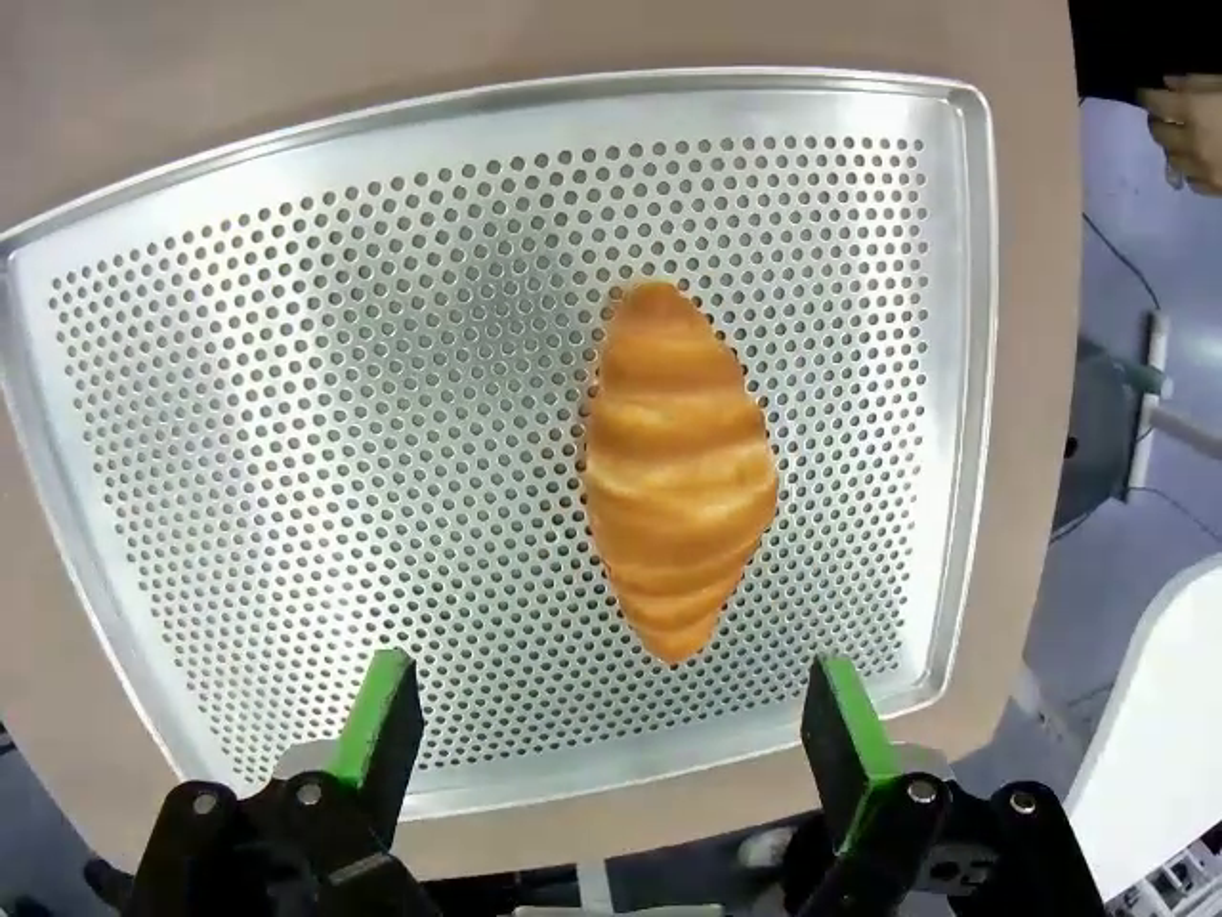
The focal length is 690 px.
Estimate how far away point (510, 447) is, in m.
0.25
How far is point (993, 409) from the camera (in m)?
0.28
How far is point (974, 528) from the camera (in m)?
0.29
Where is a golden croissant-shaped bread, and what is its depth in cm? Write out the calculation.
Location: (676, 469)
Edge pixels: (583, 488), (772, 450)
Span in pixels = sqrt((772 - 583)^2 + (488 - 450)^2) = 193 px
True span: about 6.6 cm
Depth = focal length * true span / span in pixels = 690 * 6.6 / 193 = 23.6 cm
